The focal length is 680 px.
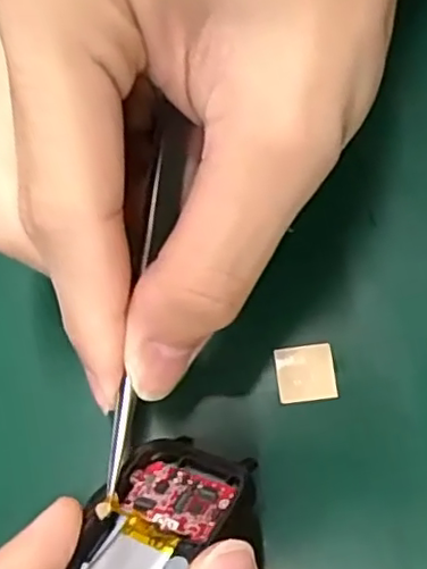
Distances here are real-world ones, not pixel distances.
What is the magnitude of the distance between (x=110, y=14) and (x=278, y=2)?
0.035m

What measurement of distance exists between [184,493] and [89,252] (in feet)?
0.197

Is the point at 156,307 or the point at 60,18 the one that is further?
the point at 156,307

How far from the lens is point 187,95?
5.94 inches

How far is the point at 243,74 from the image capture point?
145 millimetres

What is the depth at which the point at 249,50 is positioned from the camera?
145mm

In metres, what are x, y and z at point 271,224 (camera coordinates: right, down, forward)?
(0.013, -0.012, 0.147)

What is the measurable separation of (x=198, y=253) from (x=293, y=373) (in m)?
0.051

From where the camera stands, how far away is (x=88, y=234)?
5.69 inches

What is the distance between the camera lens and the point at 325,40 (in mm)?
146

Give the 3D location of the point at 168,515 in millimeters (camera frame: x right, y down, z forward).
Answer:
(-10, 54, 157)

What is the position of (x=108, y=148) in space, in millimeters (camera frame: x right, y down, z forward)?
(-19, -26, 140)

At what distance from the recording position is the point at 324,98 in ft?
0.473

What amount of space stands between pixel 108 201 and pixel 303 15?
2.16 inches

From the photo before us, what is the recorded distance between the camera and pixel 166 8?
14.0 centimetres

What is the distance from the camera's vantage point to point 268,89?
0.142 m

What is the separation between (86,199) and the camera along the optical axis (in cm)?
14.2

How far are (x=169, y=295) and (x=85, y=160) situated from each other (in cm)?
3.1
